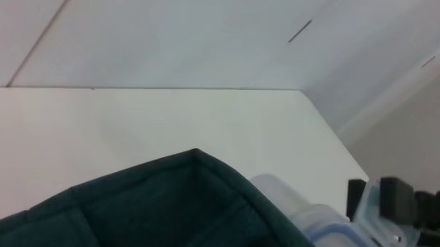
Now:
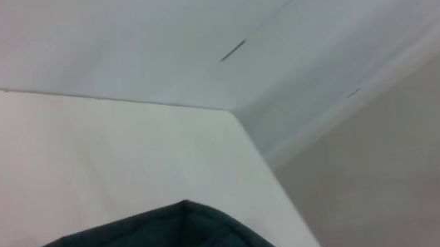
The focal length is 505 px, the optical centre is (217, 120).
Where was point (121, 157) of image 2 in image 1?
[197, 144]
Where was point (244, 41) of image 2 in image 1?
[310, 20]
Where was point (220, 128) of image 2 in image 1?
[290, 108]
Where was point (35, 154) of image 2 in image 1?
[120, 146]
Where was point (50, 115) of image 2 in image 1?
[130, 108]
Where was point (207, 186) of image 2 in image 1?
[281, 167]
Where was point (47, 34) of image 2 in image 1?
[124, 34]
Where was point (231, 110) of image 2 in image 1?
[300, 89]
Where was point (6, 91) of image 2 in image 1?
[90, 89]
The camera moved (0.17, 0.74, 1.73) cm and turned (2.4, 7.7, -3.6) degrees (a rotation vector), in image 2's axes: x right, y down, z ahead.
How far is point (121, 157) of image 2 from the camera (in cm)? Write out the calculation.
Same point in image 1: (197, 144)
Lens distortion: small
With the camera's turn undone = (197, 144) rotated by (-2.4, -7.7, 3.6) degrees = (126, 162)
Parallax in x = 126 - 121 = 5 px, too small to triangulate
Depth: about 57.4 cm
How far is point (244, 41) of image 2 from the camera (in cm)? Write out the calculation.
Same point in image 1: (310, 20)
Lens distortion: small
With the camera's turn undone = (310, 20) rotated by (-2.4, -7.7, 3.6) degrees = (246, 47)
Parallax in y = 47 - 41 = 6 px, too small to triangulate
Depth: about 67.9 cm
